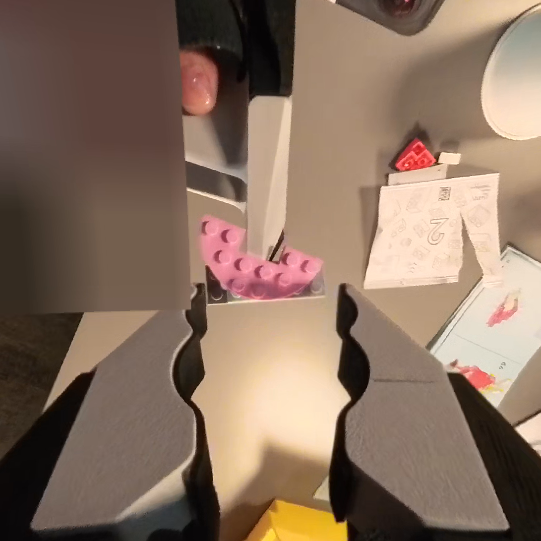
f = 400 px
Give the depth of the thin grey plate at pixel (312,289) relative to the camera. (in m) In camera coordinates, the thin grey plate at pixel (312,289) has a depth of 0.158 metres.
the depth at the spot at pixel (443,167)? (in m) The depth of the spot at pixel (443,167) is 0.343 metres.
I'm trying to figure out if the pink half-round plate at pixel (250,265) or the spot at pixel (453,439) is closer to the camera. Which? Of the pink half-round plate at pixel (250,265) and the spot at pixel (453,439), the lower depth value goes to the spot at pixel (453,439).
